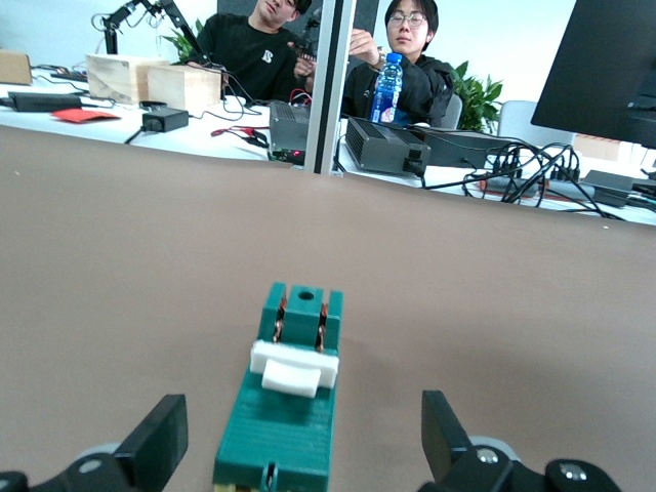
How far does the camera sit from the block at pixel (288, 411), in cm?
16.3 centimetres

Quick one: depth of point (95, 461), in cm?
10.3 centimetres

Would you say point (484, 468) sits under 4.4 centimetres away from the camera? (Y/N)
N

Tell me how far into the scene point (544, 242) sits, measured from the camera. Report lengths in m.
0.474 metres

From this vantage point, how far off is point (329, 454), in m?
0.147 metres

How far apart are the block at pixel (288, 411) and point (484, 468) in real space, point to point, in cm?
8.6 centimetres

